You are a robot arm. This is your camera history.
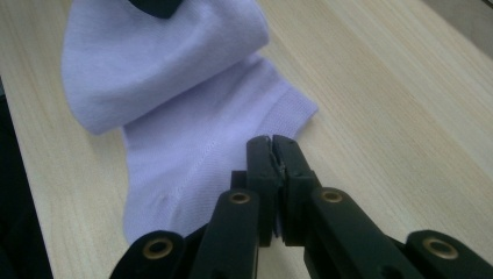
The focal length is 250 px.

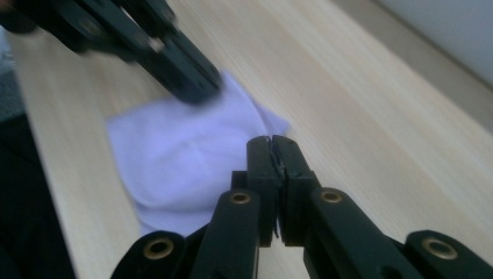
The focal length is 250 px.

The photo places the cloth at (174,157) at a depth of 135 millimeters.
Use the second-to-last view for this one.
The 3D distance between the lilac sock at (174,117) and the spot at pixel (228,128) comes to 28 millimeters.
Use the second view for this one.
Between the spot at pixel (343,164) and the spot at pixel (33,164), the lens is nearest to the spot at pixel (343,164).
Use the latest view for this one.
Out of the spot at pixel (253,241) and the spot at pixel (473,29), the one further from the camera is the spot at pixel (473,29).
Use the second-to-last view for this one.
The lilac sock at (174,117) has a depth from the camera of 120 millimeters.
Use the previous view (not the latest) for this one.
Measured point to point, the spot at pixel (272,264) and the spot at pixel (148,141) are 76 millimeters apart.
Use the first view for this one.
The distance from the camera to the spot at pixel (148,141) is 109 millimeters.
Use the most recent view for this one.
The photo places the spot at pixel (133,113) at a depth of 162 millimeters.
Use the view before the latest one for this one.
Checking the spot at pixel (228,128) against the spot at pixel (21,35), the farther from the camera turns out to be the spot at pixel (21,35).
